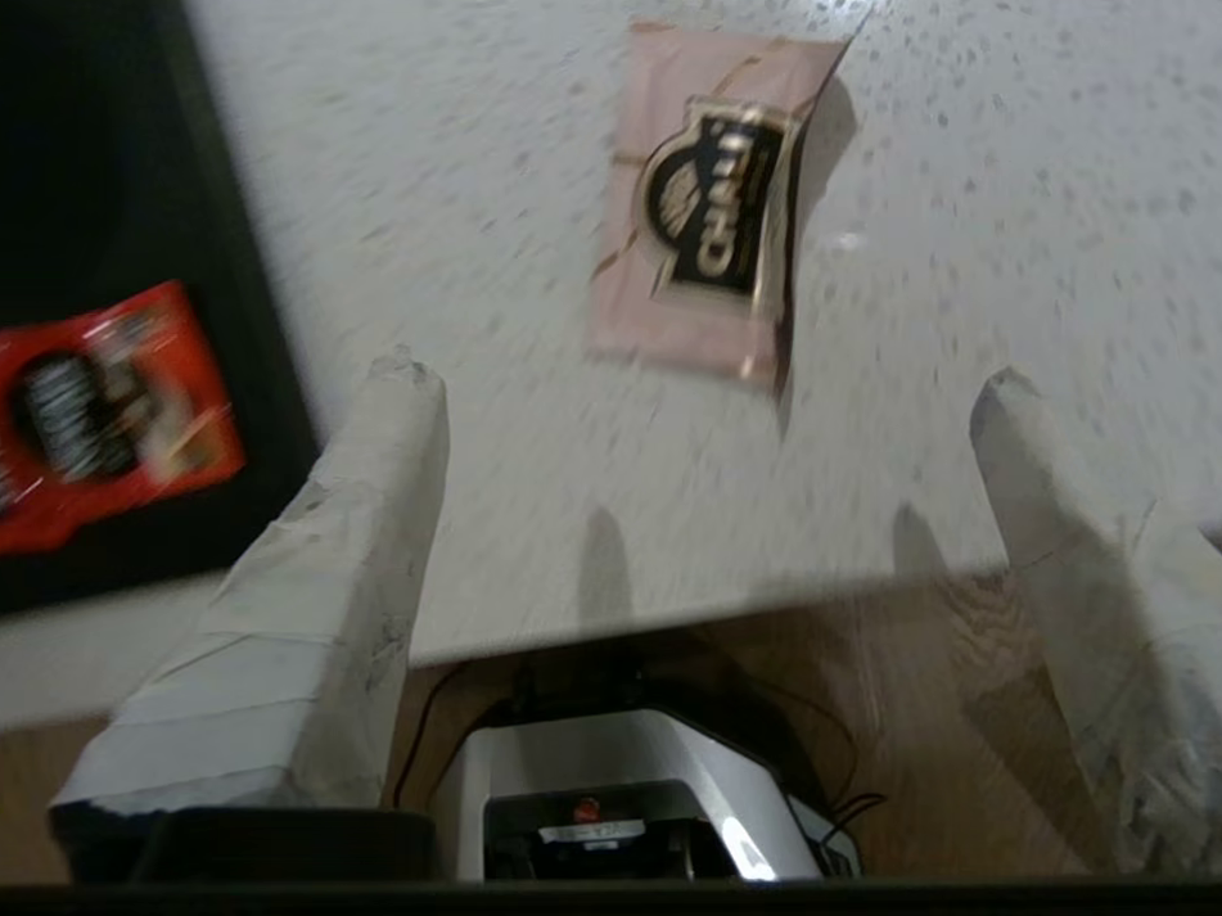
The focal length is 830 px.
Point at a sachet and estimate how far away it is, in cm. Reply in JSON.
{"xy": [711, 203], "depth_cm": 21.9}
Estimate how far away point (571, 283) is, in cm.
23.5
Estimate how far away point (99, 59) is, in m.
0.26
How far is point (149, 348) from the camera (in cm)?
26.6
